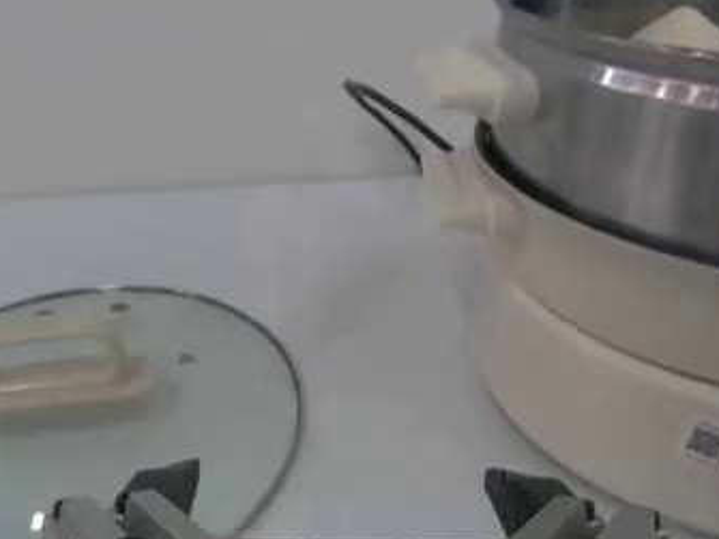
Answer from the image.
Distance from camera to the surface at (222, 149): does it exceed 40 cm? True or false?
true
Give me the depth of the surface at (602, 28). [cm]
It's 44.9 cm away.
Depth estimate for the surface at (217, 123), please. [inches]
Around 26.1 in.
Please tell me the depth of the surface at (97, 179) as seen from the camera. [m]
The depth is 0.673 m.
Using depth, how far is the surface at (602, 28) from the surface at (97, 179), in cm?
It's about 46.3 cm.
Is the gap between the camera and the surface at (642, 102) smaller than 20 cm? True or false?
false
